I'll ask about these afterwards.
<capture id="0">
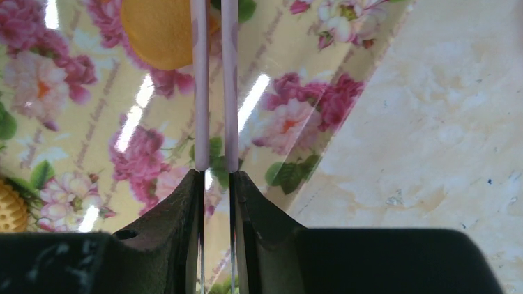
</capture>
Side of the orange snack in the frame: left.
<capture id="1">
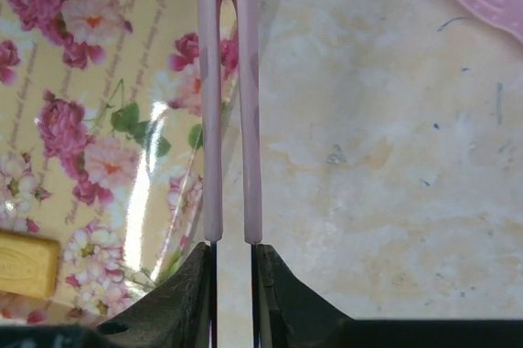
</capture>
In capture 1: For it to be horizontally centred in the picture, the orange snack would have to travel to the right.
